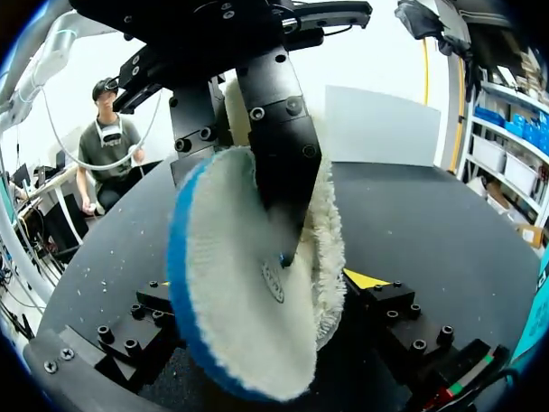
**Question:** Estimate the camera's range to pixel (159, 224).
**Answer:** It's 18.8 cm away.

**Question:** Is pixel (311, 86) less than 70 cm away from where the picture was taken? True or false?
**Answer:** false

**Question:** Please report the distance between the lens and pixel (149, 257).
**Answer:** Its depth is about 14.3 cm.

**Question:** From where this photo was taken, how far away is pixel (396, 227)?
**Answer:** It's 16.6 cm away.

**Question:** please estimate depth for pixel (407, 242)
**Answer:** Its depth is about 14.6 cm.

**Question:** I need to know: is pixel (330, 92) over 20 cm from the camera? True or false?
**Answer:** true

